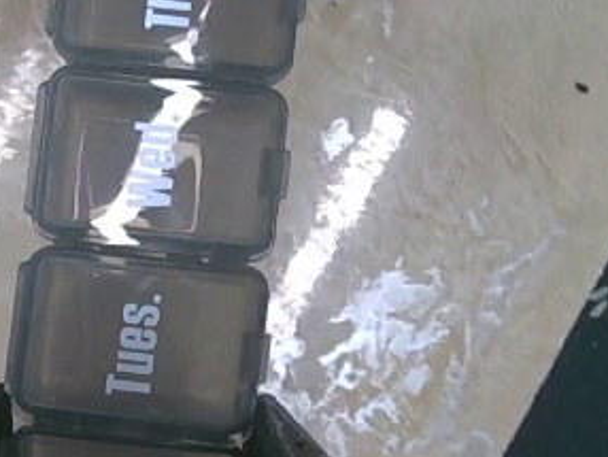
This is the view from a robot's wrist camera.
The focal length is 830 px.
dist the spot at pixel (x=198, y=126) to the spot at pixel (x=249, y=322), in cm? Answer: 3.2 centimeters.
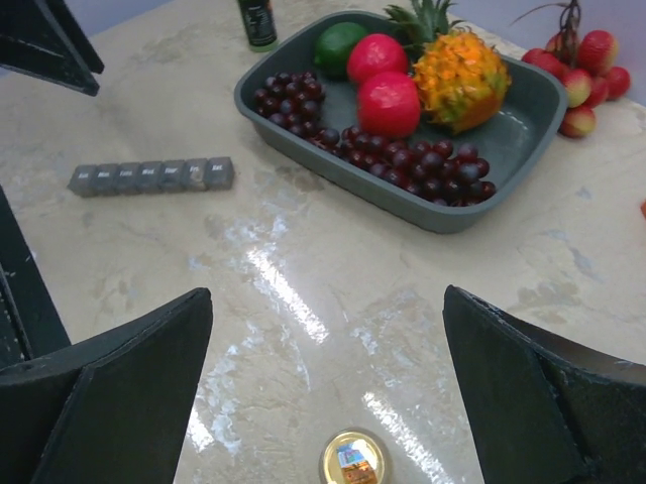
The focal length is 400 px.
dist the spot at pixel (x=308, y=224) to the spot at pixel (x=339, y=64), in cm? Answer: 24.5 centimeters.
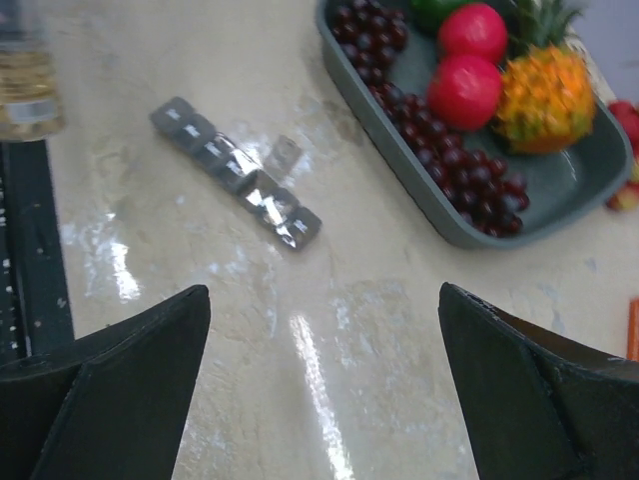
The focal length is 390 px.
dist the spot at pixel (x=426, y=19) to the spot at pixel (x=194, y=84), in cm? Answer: 29.2 centimeters.
